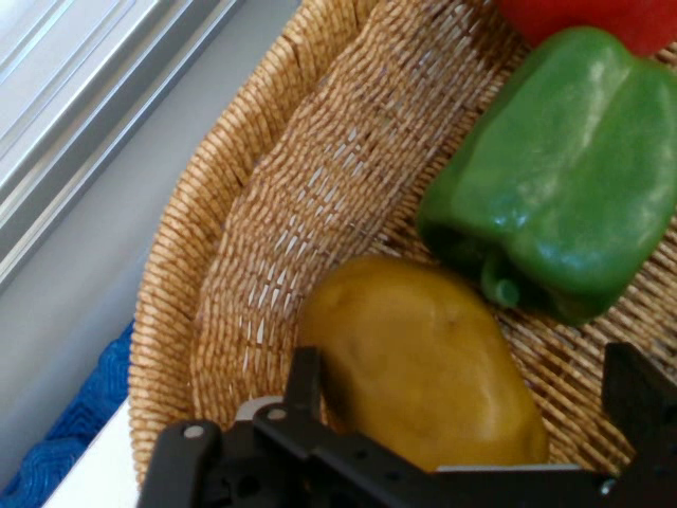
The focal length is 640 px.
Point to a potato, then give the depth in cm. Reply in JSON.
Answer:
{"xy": [423, 361], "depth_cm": 18.2}

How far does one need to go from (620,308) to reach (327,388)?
0.11 metres

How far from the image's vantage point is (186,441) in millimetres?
119

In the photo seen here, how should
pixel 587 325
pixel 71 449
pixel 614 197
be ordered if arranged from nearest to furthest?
pixel 614 197
pixel 587 325
pixel 71 449

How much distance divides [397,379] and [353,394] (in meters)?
0.01

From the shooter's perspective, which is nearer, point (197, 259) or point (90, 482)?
point (197, 259)

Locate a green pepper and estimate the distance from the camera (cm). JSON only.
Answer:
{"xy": [561, 180], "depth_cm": 18.0}

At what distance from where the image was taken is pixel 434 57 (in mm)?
233

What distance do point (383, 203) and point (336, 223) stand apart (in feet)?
0.06

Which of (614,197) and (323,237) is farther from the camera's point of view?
(323,237)

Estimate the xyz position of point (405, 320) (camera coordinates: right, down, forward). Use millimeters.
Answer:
(19, 20, 186)

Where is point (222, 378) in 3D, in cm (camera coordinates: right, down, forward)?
(-3.8, 4.1, 21.0)

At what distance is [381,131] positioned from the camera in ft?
0.77

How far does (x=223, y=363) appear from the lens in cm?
21.1

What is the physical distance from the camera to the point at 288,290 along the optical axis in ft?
0.76

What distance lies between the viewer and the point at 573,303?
192 mm

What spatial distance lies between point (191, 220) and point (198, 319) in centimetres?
3.1

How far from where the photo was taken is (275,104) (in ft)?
0.67

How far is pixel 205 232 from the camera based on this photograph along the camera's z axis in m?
0.20
